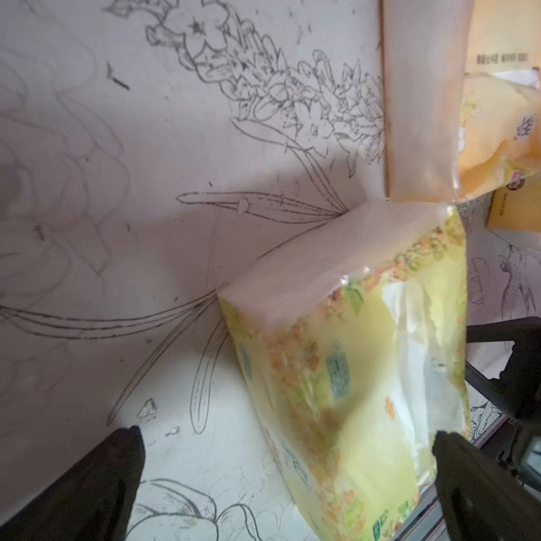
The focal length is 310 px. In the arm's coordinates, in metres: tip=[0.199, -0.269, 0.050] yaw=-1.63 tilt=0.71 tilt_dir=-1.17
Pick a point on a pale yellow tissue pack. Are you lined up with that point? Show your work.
Pale yellow tissue pack: pixel (345, 313)
Going straight down, the gripper lands at: (286, 444)
Gap right in the picture ~ 0.018 m
Gap up in the picture ~ 0.038 m
Picture right, in the arm's axes = (cos(yaw), sin(yaw)) = (cos(-1.63), sin(-1.63)) = (-0.059, -0.998)
Picture up, in the arm's axes = (-sin(yaw), cos(yaw)) = (0.998, -0.059)
Move = gap right * picture right + gap up * picture up = 0.018 * (-0.059, -0.998) + 0.038 * (0.998, -0.059) = (0.037, -0.020) m
Target = tip + move = (0.199, -0.269) + (0.037, -0.020) = (0.236, -0.289) m
Distance to move = sqrt(0.037**2 + (-0.020)**2) = 0.042 m
Lined up (within 0.02 m)? 0.042 >= 0.02, so no
